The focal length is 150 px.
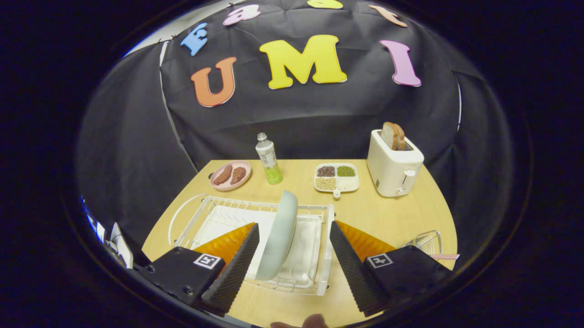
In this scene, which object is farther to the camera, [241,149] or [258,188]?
[241,149]

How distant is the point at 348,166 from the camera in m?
0.579

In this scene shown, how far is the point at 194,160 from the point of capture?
2.948 ft

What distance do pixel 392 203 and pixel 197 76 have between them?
1120mm

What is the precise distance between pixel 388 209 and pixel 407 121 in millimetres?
497

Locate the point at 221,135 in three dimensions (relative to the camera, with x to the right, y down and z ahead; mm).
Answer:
(-425, -215, 739)

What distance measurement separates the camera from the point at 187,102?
60.5 cm

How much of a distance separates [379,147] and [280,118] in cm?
45.3

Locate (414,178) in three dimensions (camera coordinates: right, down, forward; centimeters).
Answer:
(35.3, 3.5, 33.4)

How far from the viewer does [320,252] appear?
0.291 metres

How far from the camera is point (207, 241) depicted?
13.03 inches

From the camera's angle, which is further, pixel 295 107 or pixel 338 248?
pixel 295 107

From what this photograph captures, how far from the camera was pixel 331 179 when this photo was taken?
0.525m

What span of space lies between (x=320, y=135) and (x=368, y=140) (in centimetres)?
24.0

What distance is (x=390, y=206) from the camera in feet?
1.243

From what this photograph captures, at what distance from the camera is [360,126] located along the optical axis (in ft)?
1.965

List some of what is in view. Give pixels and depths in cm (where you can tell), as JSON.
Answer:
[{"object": "bench", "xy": [388, 214], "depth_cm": 35.5}, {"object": "plate", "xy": [278, 237]}, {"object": "dish rack", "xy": [320, 255], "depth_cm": 28.3}]

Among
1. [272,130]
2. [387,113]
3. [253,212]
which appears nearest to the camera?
[253,212]
